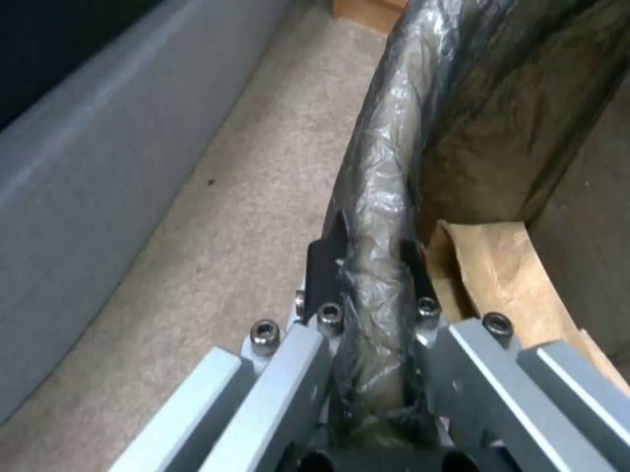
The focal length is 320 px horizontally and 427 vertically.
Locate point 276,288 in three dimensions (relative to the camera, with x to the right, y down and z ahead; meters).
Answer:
(-0.042, 0.044, 0.379)

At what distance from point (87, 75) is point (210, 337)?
22.5 centimetres

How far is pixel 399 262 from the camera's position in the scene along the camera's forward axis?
4.23 inches

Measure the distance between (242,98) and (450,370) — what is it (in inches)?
19.96

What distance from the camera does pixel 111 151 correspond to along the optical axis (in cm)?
31.3

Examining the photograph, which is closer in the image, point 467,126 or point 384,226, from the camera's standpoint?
point 384,226

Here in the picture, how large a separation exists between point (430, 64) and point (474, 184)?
0.143m

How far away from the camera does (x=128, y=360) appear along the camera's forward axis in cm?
34.1

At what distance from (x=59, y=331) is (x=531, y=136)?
1.431 ft

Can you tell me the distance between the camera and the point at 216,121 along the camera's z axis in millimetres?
471

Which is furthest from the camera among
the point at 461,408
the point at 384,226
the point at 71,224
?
the point at 71,224

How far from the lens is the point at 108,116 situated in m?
0.302

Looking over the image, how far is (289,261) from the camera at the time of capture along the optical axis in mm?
397

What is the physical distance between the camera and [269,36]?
559 mm

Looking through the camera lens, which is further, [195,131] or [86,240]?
[195,131]

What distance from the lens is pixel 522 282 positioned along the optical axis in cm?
26.9

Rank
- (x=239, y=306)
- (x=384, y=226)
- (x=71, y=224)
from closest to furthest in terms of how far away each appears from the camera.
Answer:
(x=384, y=226) → (x=71, y=224) → (x=239, y=306)

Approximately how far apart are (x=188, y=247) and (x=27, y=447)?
8.20 inches

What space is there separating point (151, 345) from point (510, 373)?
0.359 metres

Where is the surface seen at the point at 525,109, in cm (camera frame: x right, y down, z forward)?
(13.7, -6.3, 20.2)

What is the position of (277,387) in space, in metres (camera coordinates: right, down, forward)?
(-0.008, 0.027, 0.077)

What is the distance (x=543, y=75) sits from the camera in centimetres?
18.7

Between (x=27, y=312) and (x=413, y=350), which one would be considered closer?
(x=413, y=350)
